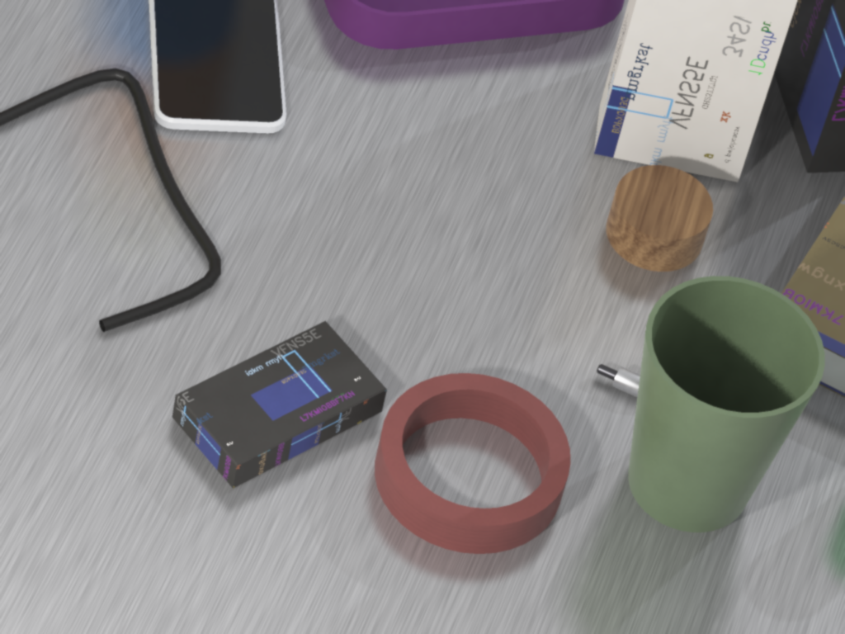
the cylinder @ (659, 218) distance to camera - 1.91 metres.
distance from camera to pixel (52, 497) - 1.76 metres.
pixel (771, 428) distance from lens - 1.73 metres.
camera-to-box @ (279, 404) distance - 1.80 metres.
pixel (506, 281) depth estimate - 1.90 metres.
